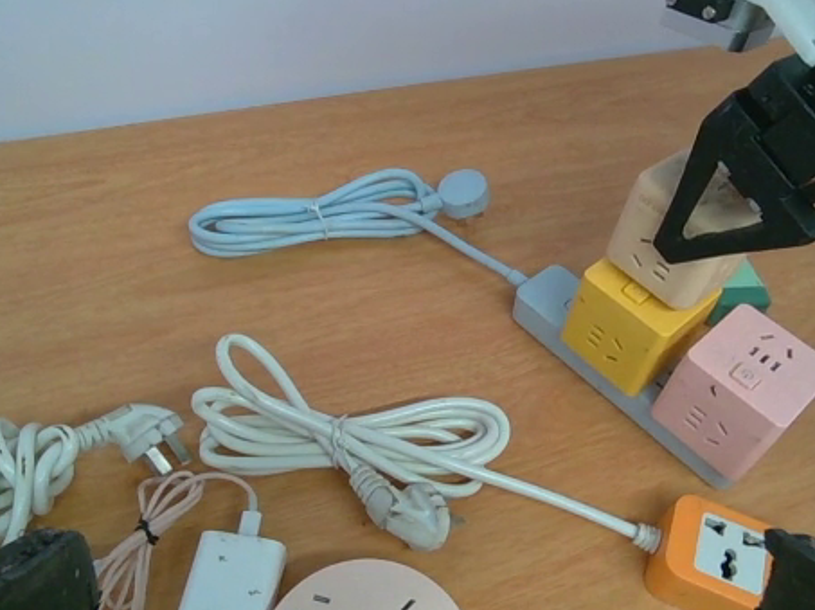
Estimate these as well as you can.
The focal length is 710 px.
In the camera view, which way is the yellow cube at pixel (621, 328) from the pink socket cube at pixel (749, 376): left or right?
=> left
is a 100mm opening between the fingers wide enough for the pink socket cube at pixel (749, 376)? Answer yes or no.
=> yes
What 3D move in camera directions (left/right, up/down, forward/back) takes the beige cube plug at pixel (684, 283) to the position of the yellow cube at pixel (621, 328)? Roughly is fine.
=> left: 23mm / down: 23mm / forward: 32mm
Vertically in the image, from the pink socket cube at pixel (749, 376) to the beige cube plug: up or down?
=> up
